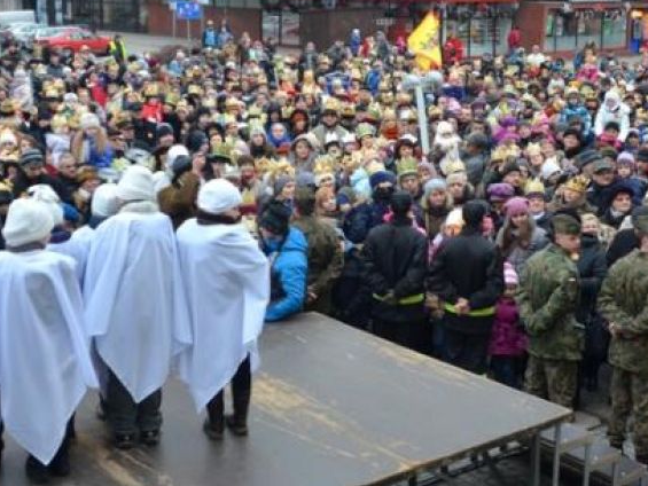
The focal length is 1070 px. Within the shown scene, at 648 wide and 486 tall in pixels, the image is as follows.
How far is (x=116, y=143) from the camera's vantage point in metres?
14.4

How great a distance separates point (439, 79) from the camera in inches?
794

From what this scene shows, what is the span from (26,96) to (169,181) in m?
8.56

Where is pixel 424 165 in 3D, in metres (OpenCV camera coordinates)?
(1.10, -0.85, 11.69)

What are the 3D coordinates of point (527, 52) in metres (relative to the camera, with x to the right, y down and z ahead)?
(7.32, -6.89, 38.49)

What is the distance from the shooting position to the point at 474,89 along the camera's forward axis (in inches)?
843

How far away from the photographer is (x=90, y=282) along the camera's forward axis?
6.50 m

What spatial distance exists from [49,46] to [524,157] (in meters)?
18.6

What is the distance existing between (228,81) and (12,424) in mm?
15501

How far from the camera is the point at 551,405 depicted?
7.11m

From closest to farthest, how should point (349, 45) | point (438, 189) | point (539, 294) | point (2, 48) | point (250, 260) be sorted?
1. point (250, 260)
2. point (539, 294)
3. point (438, 189)
4. point (2, 48)
5. point (349, 45)

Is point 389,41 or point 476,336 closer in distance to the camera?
point 476,336

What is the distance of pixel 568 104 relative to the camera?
62.6ft

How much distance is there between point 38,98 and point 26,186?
7999mm

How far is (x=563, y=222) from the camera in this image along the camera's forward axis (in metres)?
7.98

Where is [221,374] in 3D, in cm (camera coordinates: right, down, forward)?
(-62, 79, 658)

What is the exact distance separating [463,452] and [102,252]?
2.44 meters

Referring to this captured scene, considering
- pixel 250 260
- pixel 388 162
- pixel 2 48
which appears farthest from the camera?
pixel 2 48

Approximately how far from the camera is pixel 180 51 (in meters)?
30.4

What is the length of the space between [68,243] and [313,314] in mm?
2801

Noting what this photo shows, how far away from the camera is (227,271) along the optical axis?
658 cm

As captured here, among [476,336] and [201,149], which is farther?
[201,149]

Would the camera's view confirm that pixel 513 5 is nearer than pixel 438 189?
No
